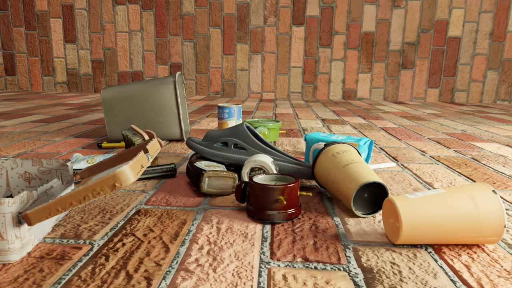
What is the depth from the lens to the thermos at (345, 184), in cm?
59.6
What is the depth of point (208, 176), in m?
0.675
